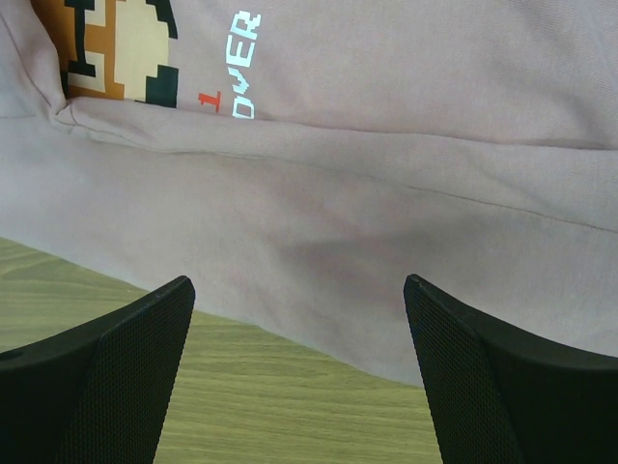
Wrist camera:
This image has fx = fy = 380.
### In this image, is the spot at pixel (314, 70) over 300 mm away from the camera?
no

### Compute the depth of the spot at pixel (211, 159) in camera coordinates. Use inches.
8.1 in

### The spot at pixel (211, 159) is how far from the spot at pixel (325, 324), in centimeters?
10.9 cm

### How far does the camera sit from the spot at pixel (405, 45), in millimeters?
159 mm

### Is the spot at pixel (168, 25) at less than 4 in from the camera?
no

